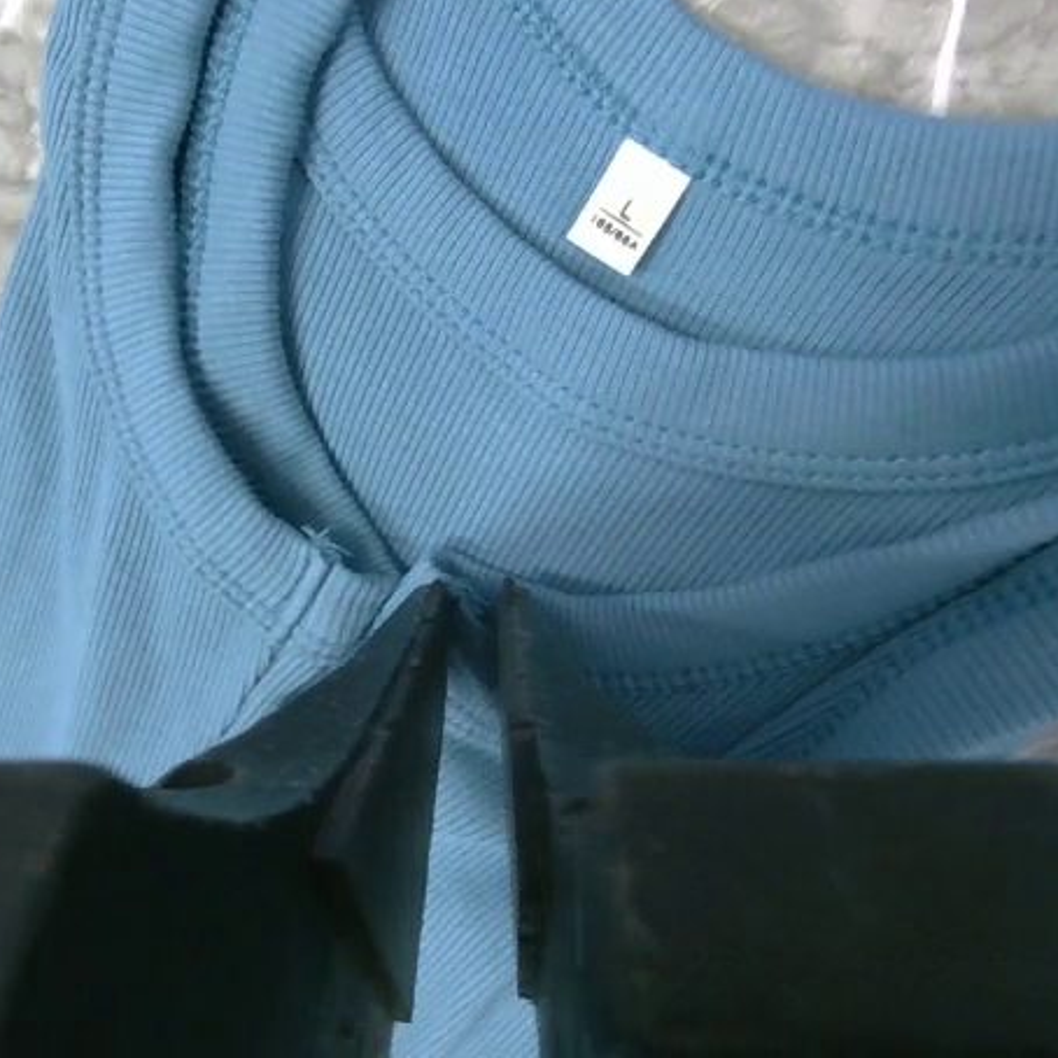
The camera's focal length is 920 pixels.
**I'm about to grab the white label at [637, 194]. How wide is it? Roughly is fine.**
0.01 metres

**i need the depth for the ribbed cloth at [861, 481]
Roughly is fine.**
0.13 metres

